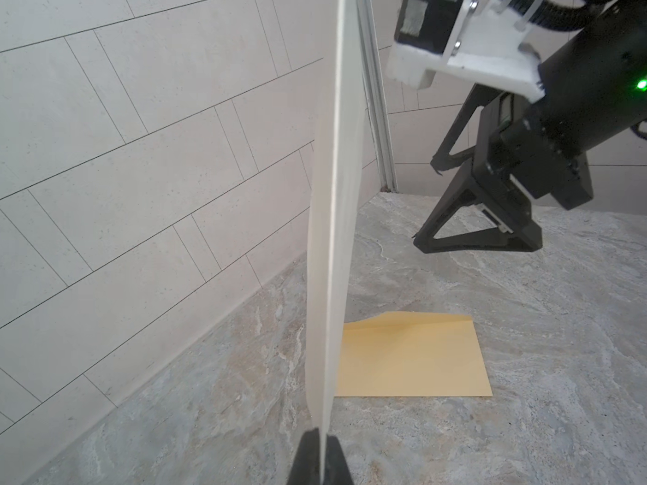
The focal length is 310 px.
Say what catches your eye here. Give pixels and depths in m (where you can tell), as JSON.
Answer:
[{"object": "yellow-tan envelope", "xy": [409, 357], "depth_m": 0.411}, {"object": "letter", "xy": [335, 242]}]

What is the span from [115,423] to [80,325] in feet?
0.512

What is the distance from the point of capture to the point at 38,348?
0.433 metres

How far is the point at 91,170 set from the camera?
455 mm

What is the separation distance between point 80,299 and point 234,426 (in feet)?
0.993

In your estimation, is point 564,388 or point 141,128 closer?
point 564,388

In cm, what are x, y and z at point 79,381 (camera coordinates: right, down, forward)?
(-39.5, 21.1, 47.2)

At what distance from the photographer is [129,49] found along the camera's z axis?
0.469 metres

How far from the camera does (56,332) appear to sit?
0.446 meters

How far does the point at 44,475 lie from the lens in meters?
0.417

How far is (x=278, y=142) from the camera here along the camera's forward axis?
660mm

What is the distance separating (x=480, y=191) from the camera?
7.27 inches

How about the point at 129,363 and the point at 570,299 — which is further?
the point at 129,363

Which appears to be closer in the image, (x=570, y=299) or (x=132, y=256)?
(x=570, y=299)

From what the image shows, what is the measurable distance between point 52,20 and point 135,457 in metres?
0.552

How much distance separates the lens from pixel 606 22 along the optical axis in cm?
16.8

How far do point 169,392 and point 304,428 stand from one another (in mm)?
255

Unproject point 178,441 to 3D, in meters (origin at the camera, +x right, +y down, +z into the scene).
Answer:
(-0.201, 0.258, 0.402)
